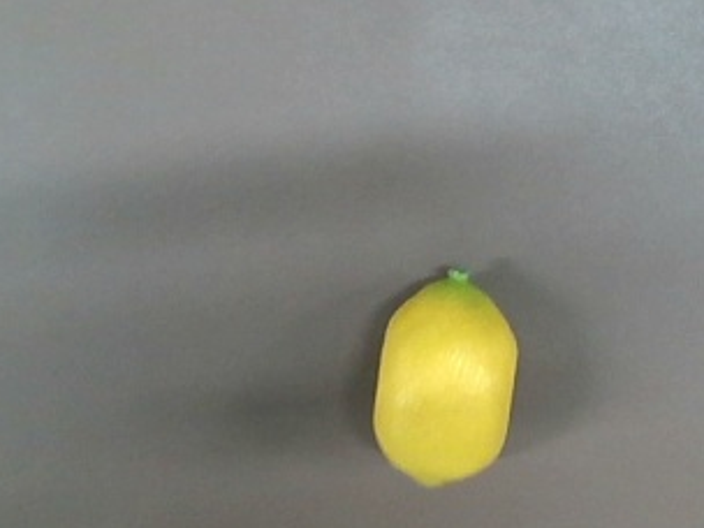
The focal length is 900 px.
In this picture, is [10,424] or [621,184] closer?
[621,184]

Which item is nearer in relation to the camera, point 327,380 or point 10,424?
point 327,380

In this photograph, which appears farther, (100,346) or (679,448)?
(100,346)

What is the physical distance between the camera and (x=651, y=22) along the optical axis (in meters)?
0.369

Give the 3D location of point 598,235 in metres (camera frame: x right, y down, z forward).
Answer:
(0.109, -0.013, 0.388)

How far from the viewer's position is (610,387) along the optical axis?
0.400 m

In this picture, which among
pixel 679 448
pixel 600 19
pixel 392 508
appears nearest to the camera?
pixel 600 19

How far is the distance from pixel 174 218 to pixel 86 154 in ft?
0.155

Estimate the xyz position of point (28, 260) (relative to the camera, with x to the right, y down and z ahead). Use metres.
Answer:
(-0.147, -0.001, 0.434)

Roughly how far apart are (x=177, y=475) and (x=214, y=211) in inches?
5.16

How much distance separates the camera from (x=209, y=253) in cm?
41.9

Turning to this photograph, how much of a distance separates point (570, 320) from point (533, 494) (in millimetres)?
87

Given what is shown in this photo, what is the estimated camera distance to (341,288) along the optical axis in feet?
1.352

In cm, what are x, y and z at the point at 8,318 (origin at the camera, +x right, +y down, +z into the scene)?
(-15.9, 2.6, 44.1)

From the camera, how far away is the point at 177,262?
0.423 m

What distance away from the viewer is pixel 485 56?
38.3cm

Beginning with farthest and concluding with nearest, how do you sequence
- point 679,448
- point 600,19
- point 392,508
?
point 392,508 > point 679,448 > point 600,19

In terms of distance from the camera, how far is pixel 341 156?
0.401m

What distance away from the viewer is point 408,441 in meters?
0.365

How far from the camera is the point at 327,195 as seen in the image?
0.406m

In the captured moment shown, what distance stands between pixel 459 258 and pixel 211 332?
12.0cm

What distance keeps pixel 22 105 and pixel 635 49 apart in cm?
26.8

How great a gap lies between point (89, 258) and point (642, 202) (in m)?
0.251
